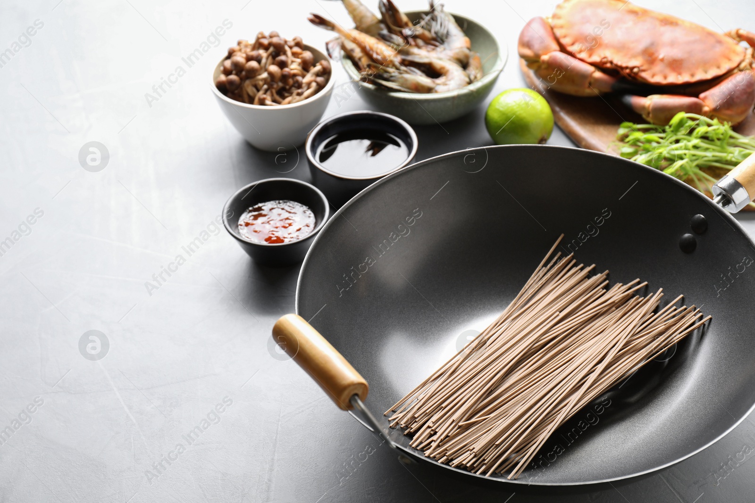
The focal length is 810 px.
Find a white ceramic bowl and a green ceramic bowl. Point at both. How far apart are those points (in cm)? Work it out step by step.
White ceramic bowl: at (276, 118), depth ≈ 73.3 cm
Green ceramic bowl: at (445, 99), depth ≈ 75.4 cm
Gap across the image ≈ 15.5 cm
Depth gap = 75.4 - 73.3 = 2.1 cm
Straight-line distance = √(gap across the image² + depth gap²) = √(15.5² + 2.1²) = 15.6 cm
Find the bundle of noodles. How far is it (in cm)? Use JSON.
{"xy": [538, 366], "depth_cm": 59.0}
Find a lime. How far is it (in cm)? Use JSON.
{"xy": [519, 118], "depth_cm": 73.8}
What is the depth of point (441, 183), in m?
0.650
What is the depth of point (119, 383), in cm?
64.2
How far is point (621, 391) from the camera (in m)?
0.595
